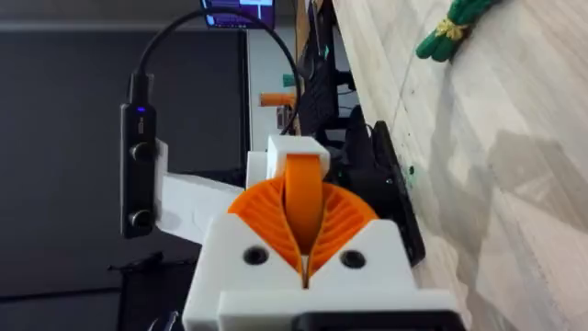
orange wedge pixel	(x=305, y=199)
